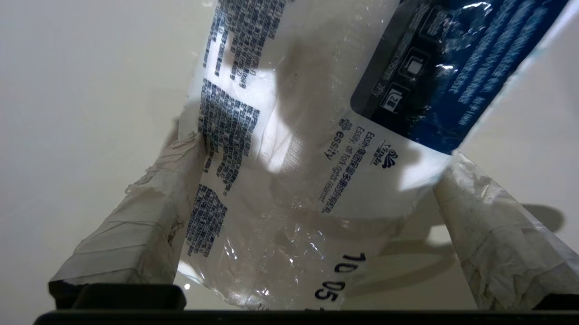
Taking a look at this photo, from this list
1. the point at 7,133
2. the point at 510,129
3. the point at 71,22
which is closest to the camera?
the point at 510,129

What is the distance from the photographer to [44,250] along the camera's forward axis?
8.02 inches

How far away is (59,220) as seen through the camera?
190 millimetres

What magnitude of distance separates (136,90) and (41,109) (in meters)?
0.063

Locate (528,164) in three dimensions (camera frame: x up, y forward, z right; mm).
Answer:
(0, 126, 103)

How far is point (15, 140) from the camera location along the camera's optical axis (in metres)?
0.177

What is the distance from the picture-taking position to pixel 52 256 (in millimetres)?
207

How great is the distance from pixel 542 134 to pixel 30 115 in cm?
26.8

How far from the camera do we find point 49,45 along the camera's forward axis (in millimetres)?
157

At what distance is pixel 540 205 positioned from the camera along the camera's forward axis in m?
0.135

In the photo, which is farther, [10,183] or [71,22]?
[10,183]

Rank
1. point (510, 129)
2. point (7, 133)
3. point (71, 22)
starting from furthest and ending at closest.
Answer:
1. point (7, 133)
2. point (71, 22)
3. point (510, 129)

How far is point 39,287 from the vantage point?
22.5 centimetres

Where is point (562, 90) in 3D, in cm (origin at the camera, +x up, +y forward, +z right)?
(2.9, 11.2, 10.5)

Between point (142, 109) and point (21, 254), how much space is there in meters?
0.151

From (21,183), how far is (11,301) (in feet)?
0.408

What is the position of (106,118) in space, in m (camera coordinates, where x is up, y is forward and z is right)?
(0.028, 0.168, -0.109)

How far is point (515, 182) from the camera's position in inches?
5.16

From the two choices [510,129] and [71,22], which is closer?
[510,129]

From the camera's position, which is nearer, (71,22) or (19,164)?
(71,22)

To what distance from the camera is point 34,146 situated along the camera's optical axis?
0.177 meters

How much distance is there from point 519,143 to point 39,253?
0.298m

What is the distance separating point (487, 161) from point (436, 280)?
80 millimetres
